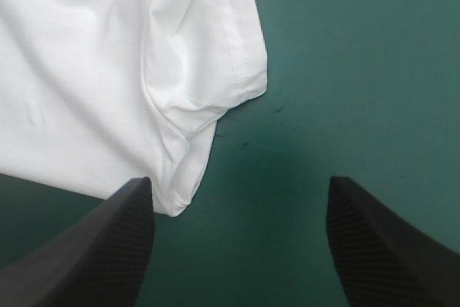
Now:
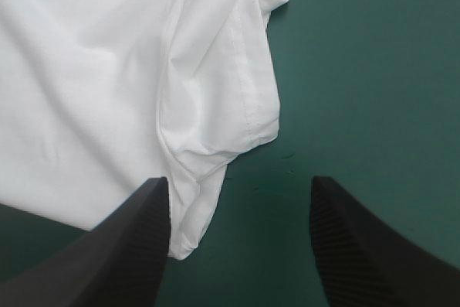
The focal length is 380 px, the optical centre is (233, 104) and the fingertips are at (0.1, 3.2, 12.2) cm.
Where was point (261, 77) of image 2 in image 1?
[247, 28]
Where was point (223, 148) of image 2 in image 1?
[211, 103]
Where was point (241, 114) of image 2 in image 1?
[227, 68]
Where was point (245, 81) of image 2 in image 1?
[230, 33]
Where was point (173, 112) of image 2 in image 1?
[158, 68]
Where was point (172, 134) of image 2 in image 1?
[158, 91]
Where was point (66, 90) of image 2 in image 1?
[47, 52]
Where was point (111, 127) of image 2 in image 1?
[96, 87]
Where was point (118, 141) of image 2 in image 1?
[104, 101]
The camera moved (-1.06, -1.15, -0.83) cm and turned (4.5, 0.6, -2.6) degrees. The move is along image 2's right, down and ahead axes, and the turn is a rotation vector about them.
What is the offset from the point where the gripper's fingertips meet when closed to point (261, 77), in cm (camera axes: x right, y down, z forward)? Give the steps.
In image 1: (247, 28)
Lens distortion: small
Corrected for the turn = (247, 28) rotated by (-4.5, -0.6, 2.6) degrees = (246, 59)
Shift in y = 59 − 77 = -18 px
Pixels from centre = 59 − 104 = -45 px
Depth = (focal length × move down − pixels from centre × move ahead) / shift = (380 × (-1.15) − (-45) × (-0.83)) / (-18) = (-437 − 37.35) / (-18) = -474.35 / (-18) = 26.4 cm
Right of the camera = (x − centre x) × depth / focal length = (261 − 233) × 26.4 / 380 = 1.9 cm
Down from the camera = (y − centre y) × depth / focal length = (77 − 104) × 26.4 / 380 = -1.9 cm
From the fingertips = (right, down, depth) − fingertips = (1.9, -1.9, 26.4) − (0.1, 3.2, 12.2) = (1.8, -5.1, 14.2) cm
Between the fingers? no
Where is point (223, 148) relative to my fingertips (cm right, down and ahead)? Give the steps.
In image 1: (211, 103)
Lens distortion: small
Corrected for the turn = (211, 103) rotated by (-4.5, -0.6, 2.6) degrees = (206, 132)
Shift in x = 206 − 223 = -17 px
Pixels from centre = 206 − 233 = -27 px
Depth = (focal length × move right − pixels from centre × move ahead) / shift = (380 × (-1.06) − (-27) × (-0.83)) / (-17) = (-402.8 − 22.41) / (-17) = -425.21 / (-17) = 25.0 cm
Right of the camera = (x − centre x) × depth / focal length = (223 − 233) × 25.0 / 380 = -0.7 cm
Down from the camera = (y − centre y) × depth / focal length = (148 − 104) × 25.0 / 380 = 2.9 cm
From the fingertips = (right, down, depth) − fingertips = (-0.7, 2.9, 25.0) − (0.1, 3.2, 12.2) = (-0.8, -0.3, 12.8) cm
Between the fingers? no
